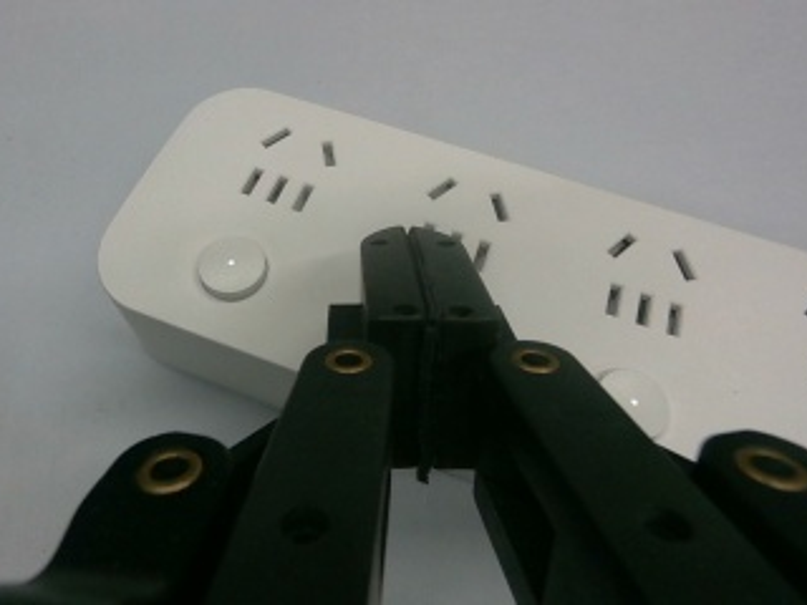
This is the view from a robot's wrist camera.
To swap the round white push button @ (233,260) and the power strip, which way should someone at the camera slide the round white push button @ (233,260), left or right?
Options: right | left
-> right
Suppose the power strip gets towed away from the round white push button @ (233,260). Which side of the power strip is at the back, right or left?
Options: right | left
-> left
